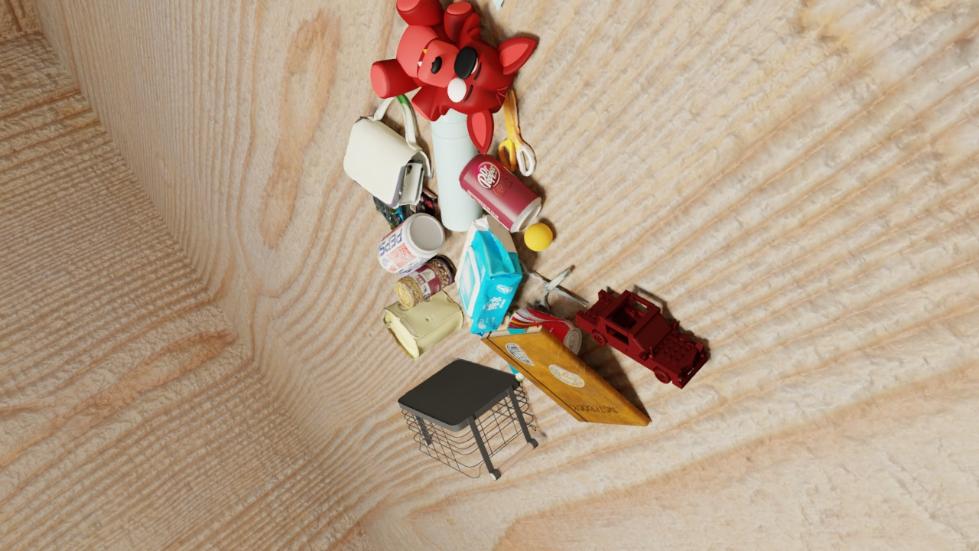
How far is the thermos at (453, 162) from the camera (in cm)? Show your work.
Opposite edges: (451, 109), (461, 231)
Actual span across the view ≈ 18.2 cm
Apparent span = √((461 - 451)² + (231 - 109)²) = 122 px
Focal length ≈ 700 px
Depth = focal length × actual span / apparent span = 700 × 18.2 / 122 = 104.4 cm
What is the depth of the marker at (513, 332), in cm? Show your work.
Opposite edges: (518, 308), (518, 381)
Actual span across the view ≈ 11.9 cm
Apparent span = 381 - 308 = 73 px
Depth = focal length × actual span / apparent span = 700 × 11.9 / 73 = 114.1 cm
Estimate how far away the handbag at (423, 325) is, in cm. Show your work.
Opposite edges: (394, 338), (452, 299)
Actual span across the view ≈ 13.2 cm
Apparent span = √((452 - 394)² + (338 - 299)²) = 70 px
Depth = focal length × actual span / apparent span = 700 × 13.2 / 70 = 132.0 cm
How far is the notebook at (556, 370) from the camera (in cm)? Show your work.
Opposite edges: (483, 338), (650, 420)
Actual span across the view ≈ 28.3 cm
Apparent span = √((650 - 483)² + (420 - 338)²) = 186 px
Depth = focal length × actual span / apparent span = 700 × 28.3 / 186 = 106.5 cm
